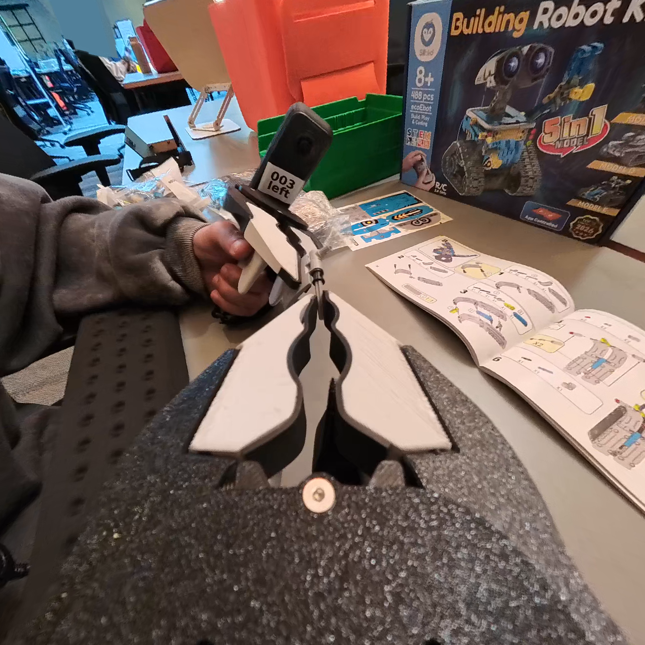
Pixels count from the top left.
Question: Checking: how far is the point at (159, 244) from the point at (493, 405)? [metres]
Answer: My estimate is 0.354m.

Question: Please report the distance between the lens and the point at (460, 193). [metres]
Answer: About 0.432m from the camera.

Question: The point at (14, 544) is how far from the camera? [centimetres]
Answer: About 18.0cm from the camera.

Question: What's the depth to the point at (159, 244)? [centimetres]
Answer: Estimated at 29.1cm.

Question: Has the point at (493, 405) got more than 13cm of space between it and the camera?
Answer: Yes.

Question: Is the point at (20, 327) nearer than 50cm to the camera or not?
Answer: Yes.

